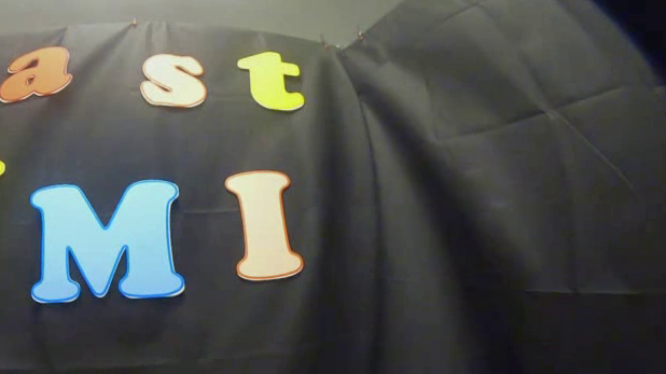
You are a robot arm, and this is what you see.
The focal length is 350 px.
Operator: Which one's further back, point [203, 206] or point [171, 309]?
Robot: Point [203, 206]
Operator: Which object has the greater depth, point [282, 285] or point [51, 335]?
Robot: Point [282, 285]
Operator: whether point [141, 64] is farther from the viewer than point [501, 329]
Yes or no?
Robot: Yes
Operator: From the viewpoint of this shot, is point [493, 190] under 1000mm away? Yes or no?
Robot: Yes
